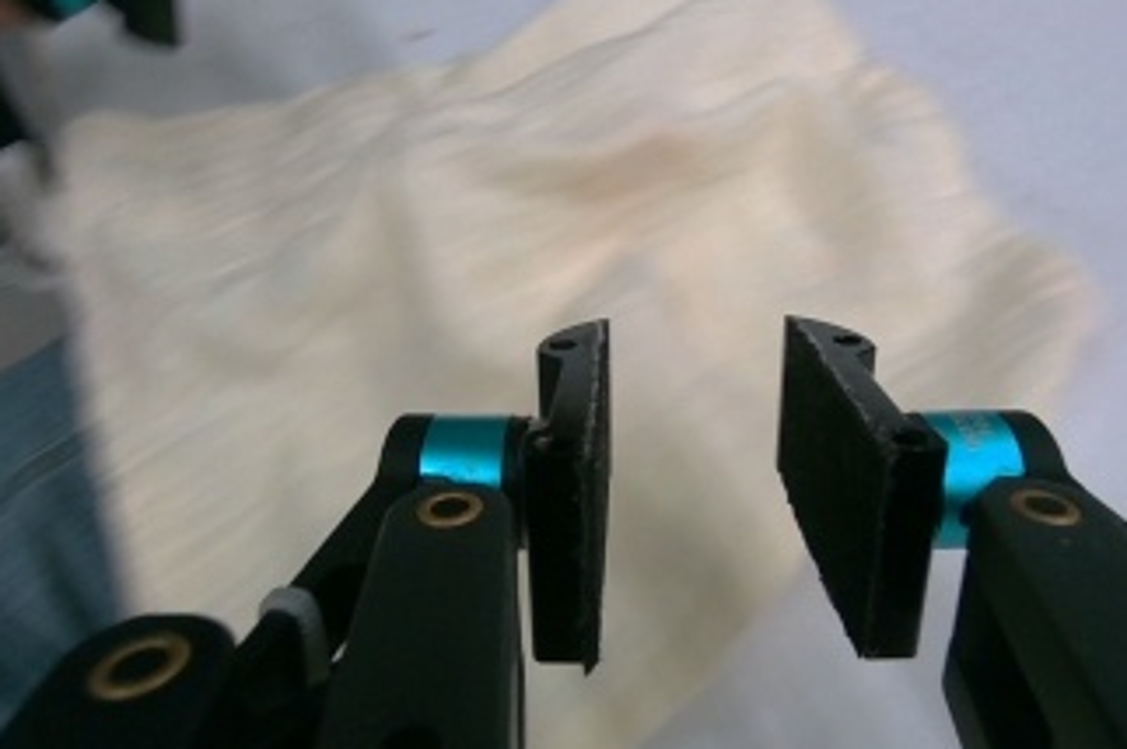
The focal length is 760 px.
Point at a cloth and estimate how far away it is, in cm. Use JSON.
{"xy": [456, 236], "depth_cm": 24.1}
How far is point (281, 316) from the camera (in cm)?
23.1
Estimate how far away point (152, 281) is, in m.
0.248
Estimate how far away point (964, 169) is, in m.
0.231
